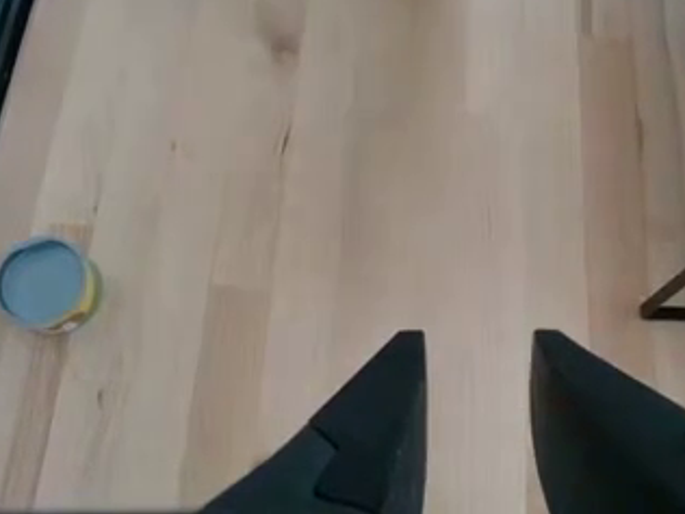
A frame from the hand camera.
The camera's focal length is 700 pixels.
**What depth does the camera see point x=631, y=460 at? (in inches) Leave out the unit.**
2.6

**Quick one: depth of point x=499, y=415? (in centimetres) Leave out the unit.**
48.5

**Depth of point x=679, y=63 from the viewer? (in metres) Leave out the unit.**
0.571

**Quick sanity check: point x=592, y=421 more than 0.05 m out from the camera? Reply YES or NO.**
YES

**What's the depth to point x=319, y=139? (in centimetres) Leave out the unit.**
56.6

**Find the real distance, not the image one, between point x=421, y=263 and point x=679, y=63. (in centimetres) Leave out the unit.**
29.1

